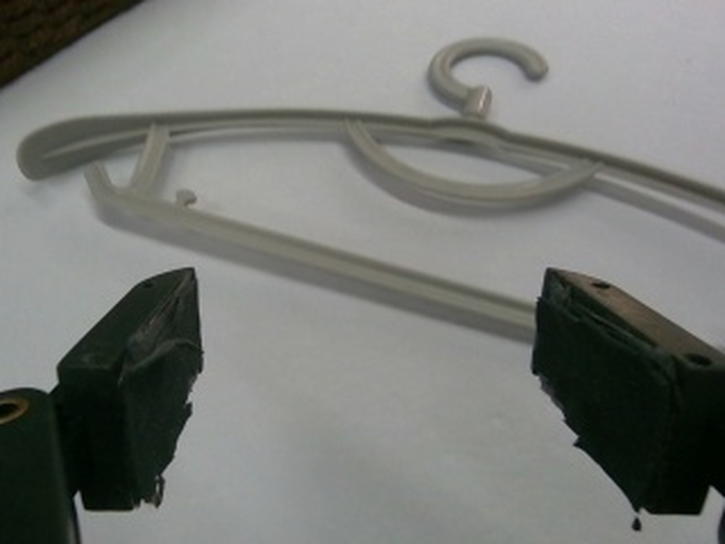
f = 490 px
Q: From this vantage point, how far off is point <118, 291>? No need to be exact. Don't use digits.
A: Twenty-one centimetres.
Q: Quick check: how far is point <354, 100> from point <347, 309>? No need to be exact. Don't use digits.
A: Fourteen centimetres.
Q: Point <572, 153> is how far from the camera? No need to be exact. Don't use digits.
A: Twenty-five centimetres.
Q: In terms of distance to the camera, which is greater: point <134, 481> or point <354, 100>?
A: Point <354, 100>.
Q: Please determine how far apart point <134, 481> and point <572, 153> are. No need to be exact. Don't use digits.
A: Twenty-four centimetres.
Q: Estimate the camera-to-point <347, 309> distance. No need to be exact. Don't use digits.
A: Twenty centimetres.
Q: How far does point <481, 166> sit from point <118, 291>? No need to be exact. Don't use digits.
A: Eighteen centimetres.
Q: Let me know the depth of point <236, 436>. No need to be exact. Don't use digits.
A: Eighteen centimetres.
